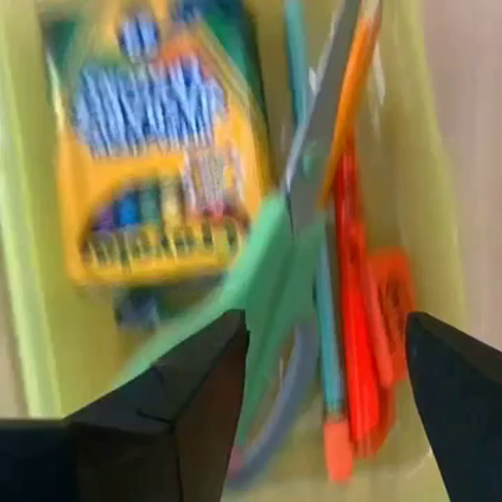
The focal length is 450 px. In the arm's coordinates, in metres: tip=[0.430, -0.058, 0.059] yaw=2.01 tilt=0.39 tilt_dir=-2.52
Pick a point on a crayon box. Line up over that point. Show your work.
Crayon box: at (158, 140)
Spot straight below the gripper: (333, 316)
Offset right in the picture ≈ -0.056 m
Offset up in the picture ≈ 0.059 m
Picture right, in the arm's axes = (cos(yaw), sin(yaw)) = (cos(2.01), sin(2.01)) = (-0.425, 0.905)
Picture up, in the arm's axes = (-sin(yaw), cos(yaw)) = (-0.905, -0.425)
Move = offset right × picture right + offset up × picture up = -0.056 × (-0.425, 0.905) + 0.059 × (-0.905, -0.425) = (-0.030, -0.076) m
New position = tip + move = (0.430, -0.058) + (-0.030, -0.076) = (0.400, -0.134) m
Length of the move = √((-0.030)² + (-0.076)²) = 0.082 m
Lined up before the move (within 0.02 m)? 0.082 ≥ 0.02, so no
